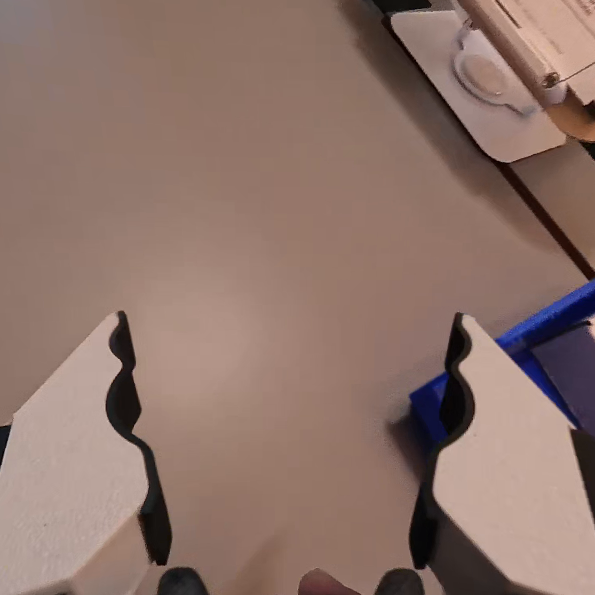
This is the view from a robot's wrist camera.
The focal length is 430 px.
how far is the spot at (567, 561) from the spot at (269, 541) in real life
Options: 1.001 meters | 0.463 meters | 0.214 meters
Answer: 0.214 meters
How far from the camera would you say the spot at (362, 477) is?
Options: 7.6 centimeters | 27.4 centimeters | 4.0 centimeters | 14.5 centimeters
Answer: 27.4 centimeters
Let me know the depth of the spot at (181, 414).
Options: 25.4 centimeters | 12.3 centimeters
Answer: 25.4 centimeters
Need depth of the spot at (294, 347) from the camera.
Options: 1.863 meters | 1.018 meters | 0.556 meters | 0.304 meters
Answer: 0.304 meters
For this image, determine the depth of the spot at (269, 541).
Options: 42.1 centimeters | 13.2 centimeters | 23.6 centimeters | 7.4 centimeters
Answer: 23.6 centimeters
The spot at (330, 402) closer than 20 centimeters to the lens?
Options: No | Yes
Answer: No
